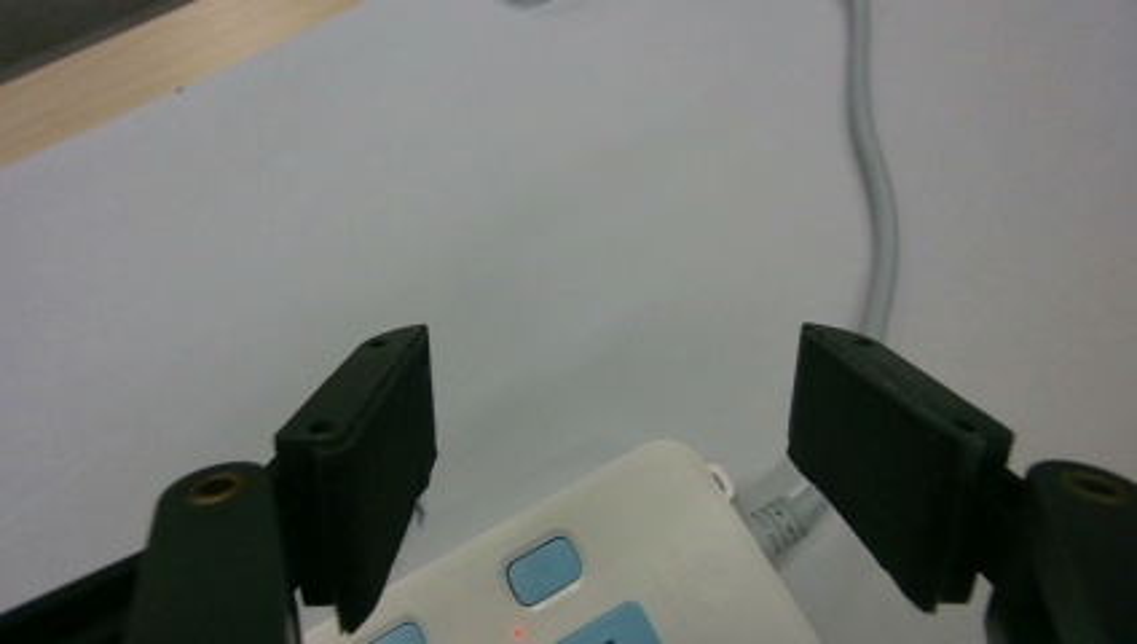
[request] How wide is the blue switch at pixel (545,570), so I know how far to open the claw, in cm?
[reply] 1.2 cm
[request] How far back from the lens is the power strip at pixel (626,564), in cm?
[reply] 14.6 cm
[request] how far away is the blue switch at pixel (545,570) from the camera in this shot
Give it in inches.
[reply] 5.7 in
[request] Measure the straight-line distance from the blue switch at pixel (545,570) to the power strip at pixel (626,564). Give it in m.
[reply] 0.020 m
